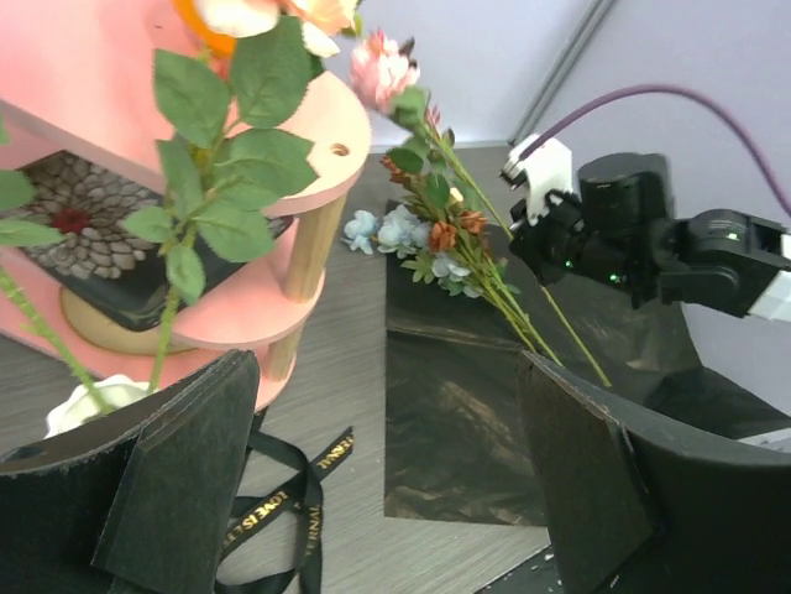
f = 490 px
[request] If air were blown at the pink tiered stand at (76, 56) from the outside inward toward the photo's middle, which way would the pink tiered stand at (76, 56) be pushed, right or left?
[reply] right
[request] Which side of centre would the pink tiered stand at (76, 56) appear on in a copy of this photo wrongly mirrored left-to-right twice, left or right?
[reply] left
